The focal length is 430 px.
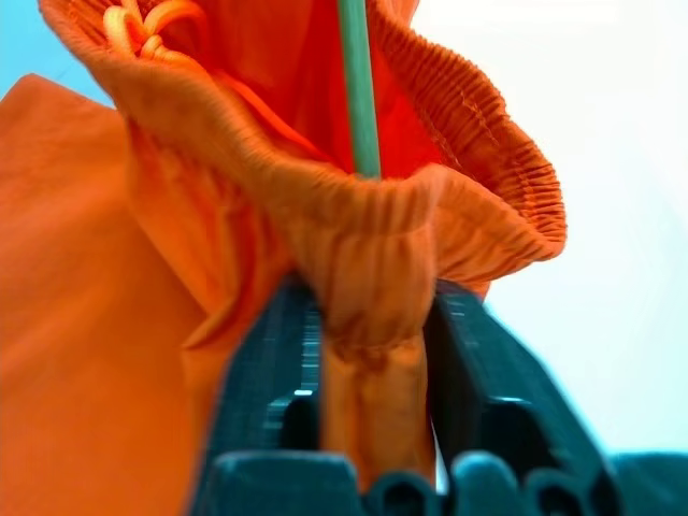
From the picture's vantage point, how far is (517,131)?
0.106m

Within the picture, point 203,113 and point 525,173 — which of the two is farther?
point 525,173

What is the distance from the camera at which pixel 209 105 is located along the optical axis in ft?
0.240

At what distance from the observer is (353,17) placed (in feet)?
0.281

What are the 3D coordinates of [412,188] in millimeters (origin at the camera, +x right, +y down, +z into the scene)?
(11, -10, 61)

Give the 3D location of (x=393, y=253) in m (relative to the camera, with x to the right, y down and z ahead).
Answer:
(0.009, -0.001, 0.066)

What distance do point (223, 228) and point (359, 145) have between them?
0.123 feet

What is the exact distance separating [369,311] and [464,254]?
28 mm

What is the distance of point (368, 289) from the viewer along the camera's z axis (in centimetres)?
6.9

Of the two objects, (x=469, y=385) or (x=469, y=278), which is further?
(x=469, y=278)

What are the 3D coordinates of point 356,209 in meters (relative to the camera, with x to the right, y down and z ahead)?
(0.003, -0.007, 0.061)

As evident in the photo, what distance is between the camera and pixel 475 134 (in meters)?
0.110

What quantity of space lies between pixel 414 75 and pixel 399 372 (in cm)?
7.7

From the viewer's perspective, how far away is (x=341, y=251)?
0.067 meters

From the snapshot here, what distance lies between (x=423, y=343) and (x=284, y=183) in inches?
1.46

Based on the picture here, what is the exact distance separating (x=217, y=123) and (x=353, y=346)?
0.151ft

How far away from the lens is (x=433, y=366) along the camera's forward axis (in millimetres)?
76

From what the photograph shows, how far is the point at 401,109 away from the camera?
12.1cm

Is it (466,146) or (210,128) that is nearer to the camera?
(210,128)

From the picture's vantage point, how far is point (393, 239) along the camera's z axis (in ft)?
0.212
